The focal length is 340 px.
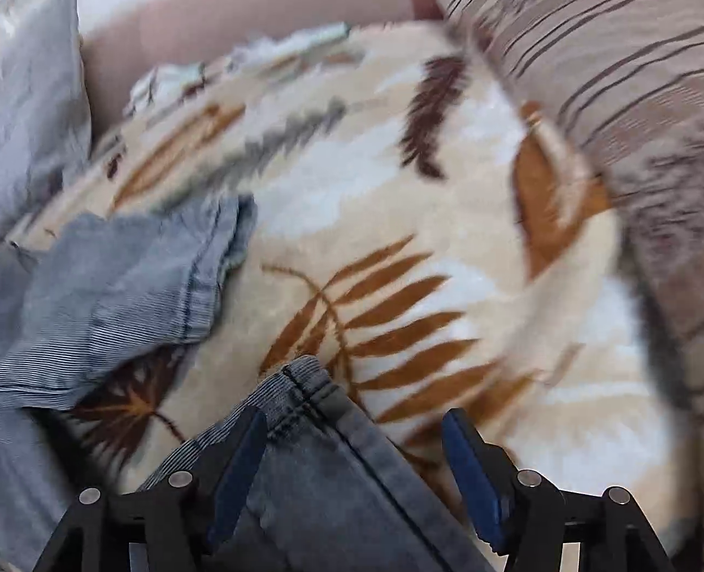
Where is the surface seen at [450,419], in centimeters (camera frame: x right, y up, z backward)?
(3.3, -4.4, -10.3)

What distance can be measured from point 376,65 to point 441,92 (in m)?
0.103

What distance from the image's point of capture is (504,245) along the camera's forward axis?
0.537 feet

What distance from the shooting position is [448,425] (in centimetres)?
10.3

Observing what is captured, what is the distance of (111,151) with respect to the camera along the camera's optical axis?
34.3cm

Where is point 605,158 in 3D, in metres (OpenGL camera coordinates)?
(0.148, 0.081, -0.145)

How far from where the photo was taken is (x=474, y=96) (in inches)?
9.81

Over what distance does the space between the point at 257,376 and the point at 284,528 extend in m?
0.072

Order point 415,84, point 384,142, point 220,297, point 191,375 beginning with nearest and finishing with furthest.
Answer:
point 191,375 → point 220,297 → point 384,142 → point 415,84

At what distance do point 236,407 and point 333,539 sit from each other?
74 millimetres

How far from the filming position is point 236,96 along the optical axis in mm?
331

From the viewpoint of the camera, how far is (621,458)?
94mm

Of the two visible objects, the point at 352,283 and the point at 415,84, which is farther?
the point at 415,84

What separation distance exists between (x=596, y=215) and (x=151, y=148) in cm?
41.7

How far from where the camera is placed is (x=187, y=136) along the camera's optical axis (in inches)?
12.02

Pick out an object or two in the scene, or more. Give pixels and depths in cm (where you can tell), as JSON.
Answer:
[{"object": "blanket", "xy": [401, 195], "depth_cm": 19.8}, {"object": "grey pillow", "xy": [3, 131]}, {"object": "striped cushion", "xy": [643, 114]}]

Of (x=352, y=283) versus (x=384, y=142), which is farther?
(x=384, y=142)

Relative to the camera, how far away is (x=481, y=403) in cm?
12.2
